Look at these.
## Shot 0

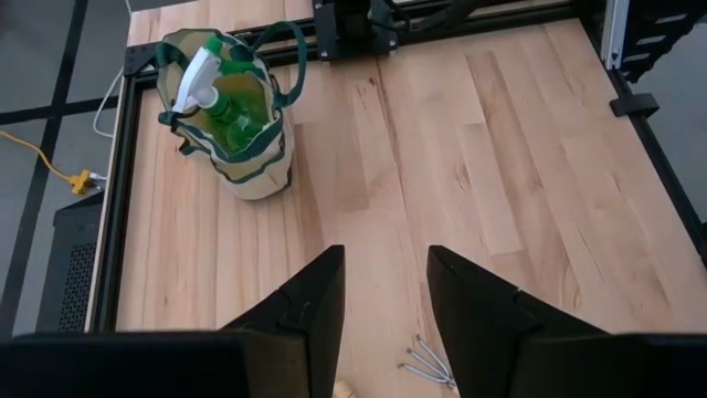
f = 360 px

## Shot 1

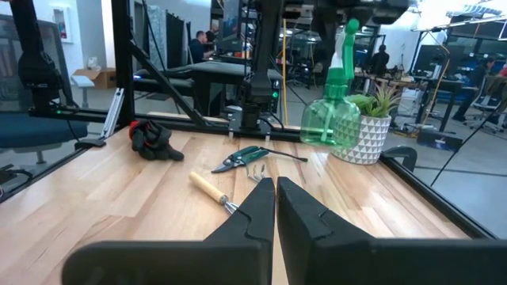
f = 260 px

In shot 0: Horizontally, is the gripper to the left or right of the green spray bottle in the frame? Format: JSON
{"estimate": "right"}
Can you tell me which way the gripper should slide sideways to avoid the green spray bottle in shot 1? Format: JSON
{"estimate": "left"}
